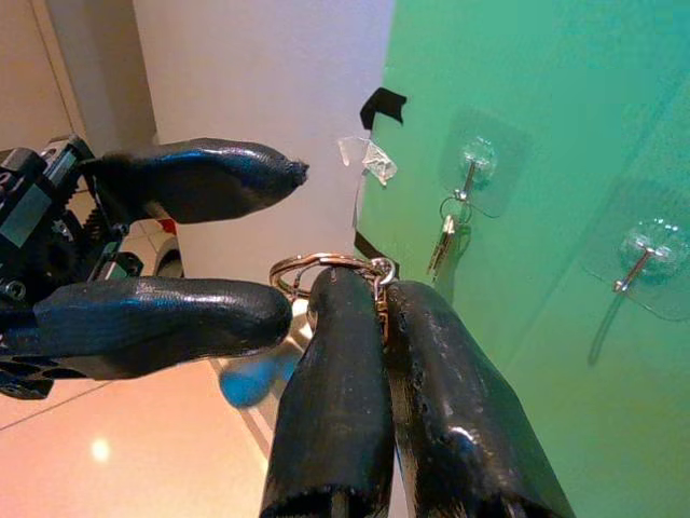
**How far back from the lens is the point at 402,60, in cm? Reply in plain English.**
The distance between the camera and the point at 402,60 comes out to 27.6 cm.

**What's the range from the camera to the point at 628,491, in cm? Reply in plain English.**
As far as I can tell, the point at 628,491 is 23.7 cm from the camera.

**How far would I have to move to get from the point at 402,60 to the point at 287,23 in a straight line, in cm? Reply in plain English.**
Straight-line distance, the point at 402,60 to the point at 287,23: 15.7 cm.

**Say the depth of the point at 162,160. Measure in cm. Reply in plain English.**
The distance from the camera to the point at 162,160 is 15.2 cm.

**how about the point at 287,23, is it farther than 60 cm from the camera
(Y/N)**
N

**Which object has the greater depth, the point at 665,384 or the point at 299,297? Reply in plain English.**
Between the point at 665,384 and the point at 299,297, the greater distance from the camera belongs to the point at 665,384.

